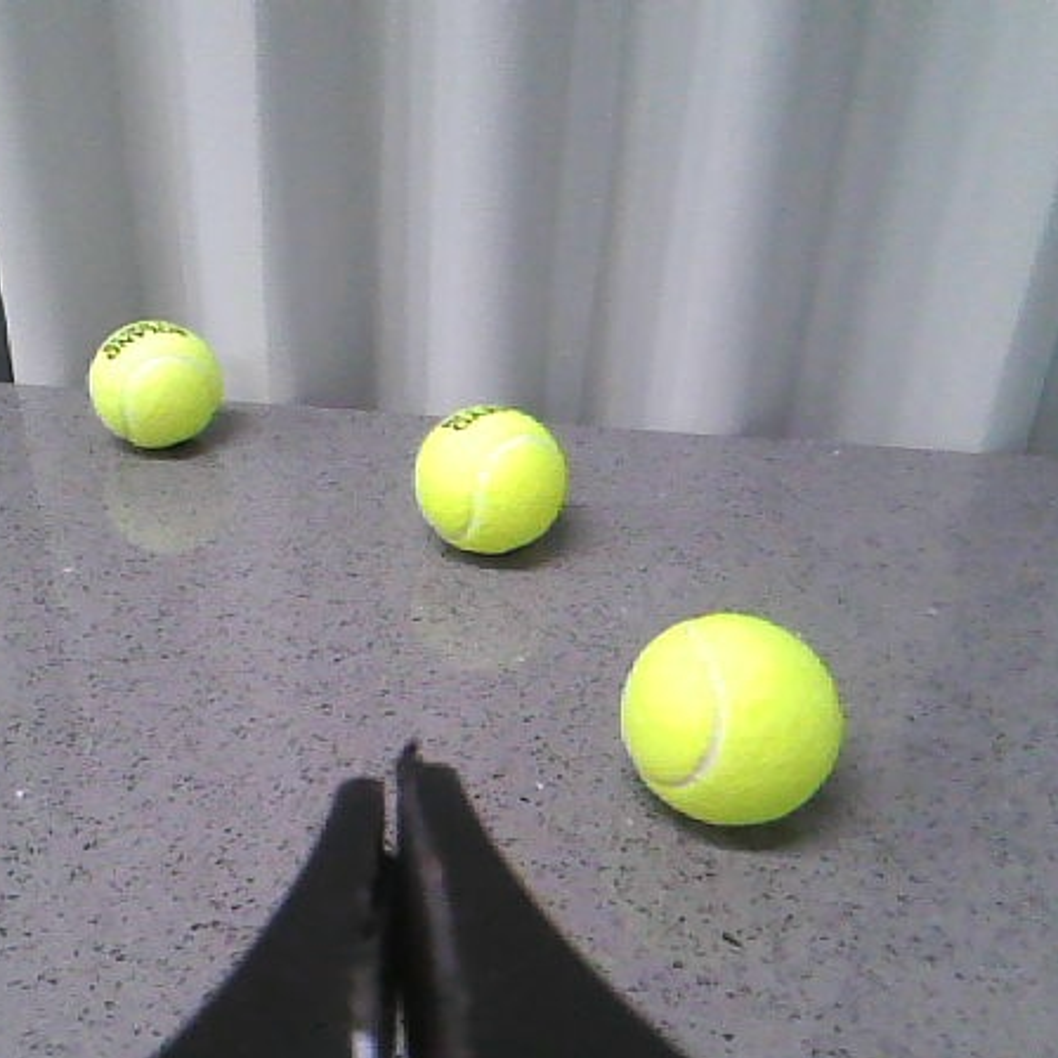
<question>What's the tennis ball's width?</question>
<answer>roughly 2.7 inches</answer>
